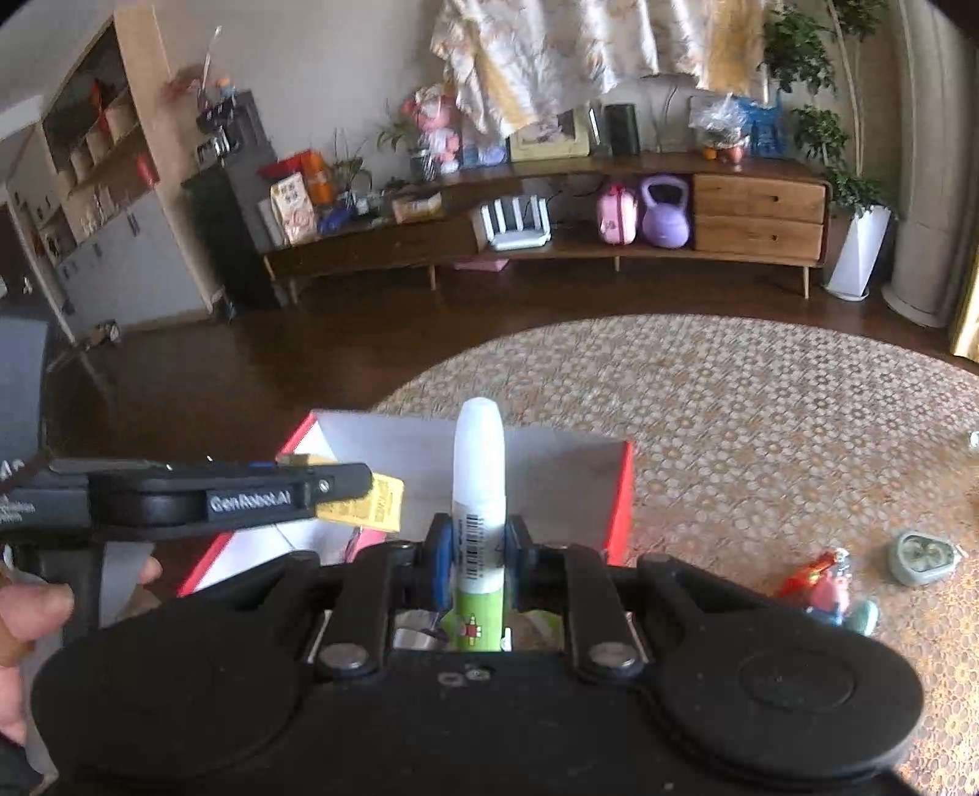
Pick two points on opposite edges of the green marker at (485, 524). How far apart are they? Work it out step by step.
True size ≈ 1.5 cm
Opposite edges: (453, 524), (505, 524)
Apparent size = 505 - 453 = 52 px
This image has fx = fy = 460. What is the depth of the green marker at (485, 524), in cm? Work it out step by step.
Depth = focal length × true size / apparent size = 460 × 1.5 / 52 = 13.3 cm
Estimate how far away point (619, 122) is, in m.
1.42
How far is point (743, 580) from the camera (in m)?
0.30
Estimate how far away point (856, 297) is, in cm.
129.2
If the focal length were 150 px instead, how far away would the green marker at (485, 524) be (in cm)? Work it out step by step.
Depth = focal length × true size / apparent size = 150 × 1.5 / 52 = 4.3 cm
